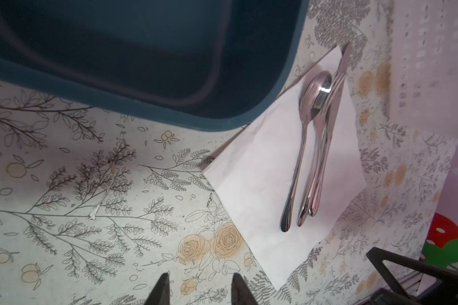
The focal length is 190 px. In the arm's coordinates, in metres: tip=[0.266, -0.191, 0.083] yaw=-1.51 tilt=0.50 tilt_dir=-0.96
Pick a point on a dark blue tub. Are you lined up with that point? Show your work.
Dark blue tub: at (144, 58)
Going straight down, the gripper lands at: (162, 221)
Error right in the picture ≈ -0.010 m
Error up in the picture ≈ 0.116 m
Picture right, in the arm's axes = (cos(yaw), sin(yaw)) = (cos(-1.51), sin(-1.51)) = (0.061, -0.998)
Picture up, in the arm's axes = (-sin(yaw), cos(yaw)) = (0.998, 0.061)
Move = error right * picture right + error up * picture up = -0.010 * (0.061, -0.998) + 0.116 * (0.998, 0.061) = (0.115, 0.017) m
New position = tip + move = (0.266, -0.191) + (0.115, 0.017) = (0.381, -0.174) m
Distance to move = sqrt(0.115^2 + 0.017^2) = 0.116 m
Lined up (within 0.02 m)? 0.116 >= 0.02, so no
